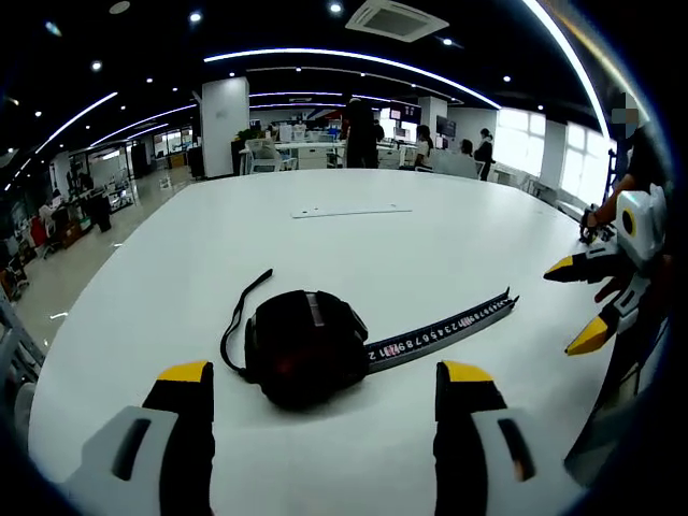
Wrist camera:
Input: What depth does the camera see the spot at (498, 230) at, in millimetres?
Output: Close to 476 mm.
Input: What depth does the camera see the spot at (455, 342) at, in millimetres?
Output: Close to 201 mm.
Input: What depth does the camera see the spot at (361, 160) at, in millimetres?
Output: Close to 2787 mm.
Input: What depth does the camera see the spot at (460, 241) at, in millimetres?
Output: Close to 404 mm.
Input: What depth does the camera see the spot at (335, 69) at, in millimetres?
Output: Close to 3857 mm.
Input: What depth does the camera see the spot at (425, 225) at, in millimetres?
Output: Close to 459 mm.
